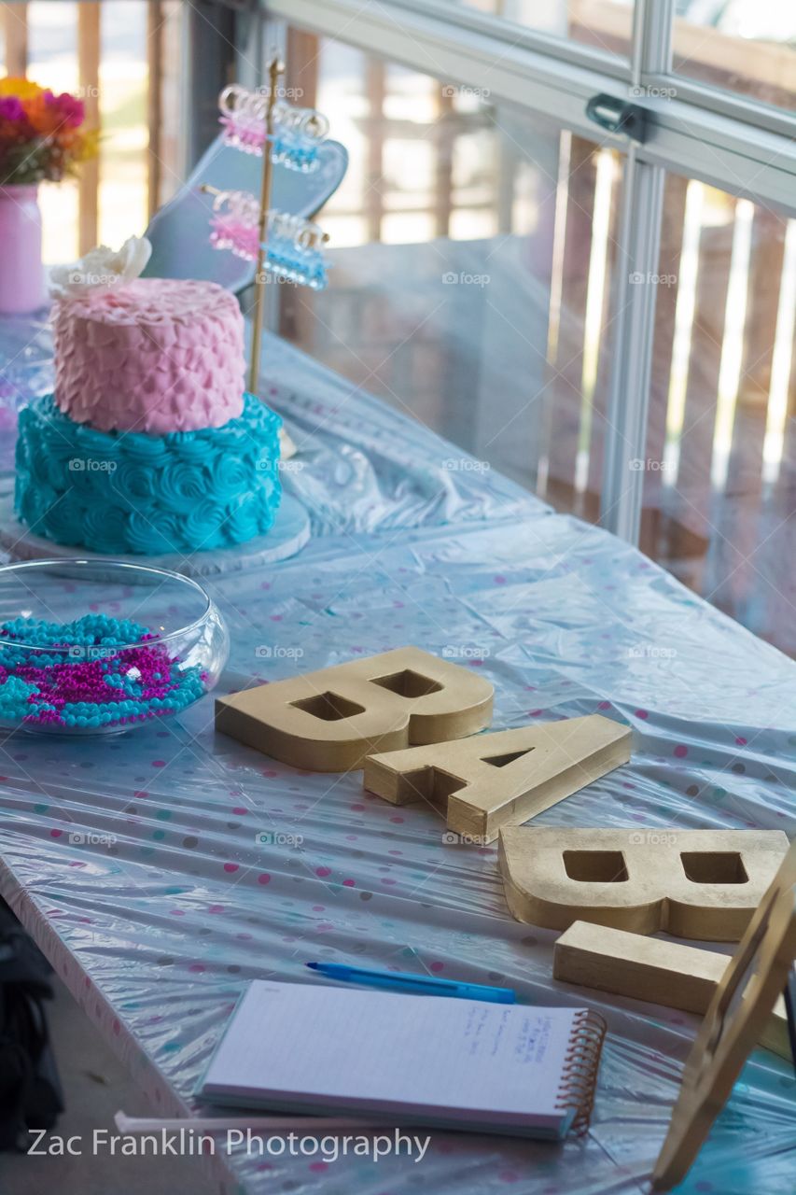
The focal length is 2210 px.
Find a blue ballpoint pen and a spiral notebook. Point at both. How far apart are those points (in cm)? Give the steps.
Blue ballpoint pen: pixel (415, 982), depth ~ 132.2 cm
Spiral notebook: pixel (409, 1059), depth ~ 124.5 cm
Offset in the image plane ~ 3.0 cm
Depth offset = 132.2 - 124.5 = 7.7 cm
Total distance = sqrt(offset in the image plane**2 + depth offset**2) = sqrt(3.0**2 + 7.7**2) = 8.3 cm
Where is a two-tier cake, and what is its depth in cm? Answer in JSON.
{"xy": [147, 422], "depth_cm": 194.2}
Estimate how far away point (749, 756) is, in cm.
162.8
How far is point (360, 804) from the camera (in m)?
1.552
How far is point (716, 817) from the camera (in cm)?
155.1
